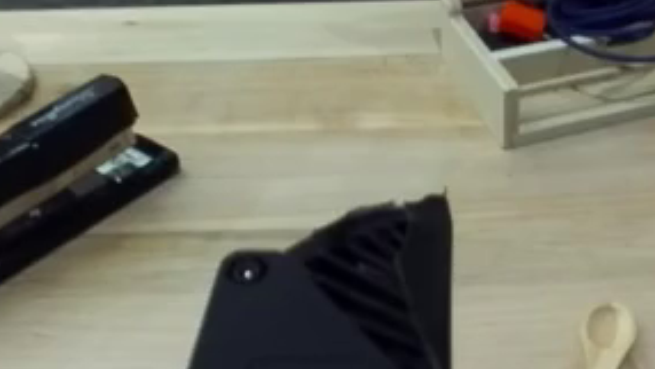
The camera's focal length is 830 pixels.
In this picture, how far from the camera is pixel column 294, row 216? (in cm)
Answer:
45.7 centimeters
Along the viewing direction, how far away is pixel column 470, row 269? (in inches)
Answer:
16.1 inches
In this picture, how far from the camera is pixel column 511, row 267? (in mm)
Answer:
407 millimeters
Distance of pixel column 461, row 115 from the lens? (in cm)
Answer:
51.3 centimeters
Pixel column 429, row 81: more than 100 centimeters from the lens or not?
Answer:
Nope
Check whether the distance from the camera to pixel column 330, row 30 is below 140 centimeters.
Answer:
Yep
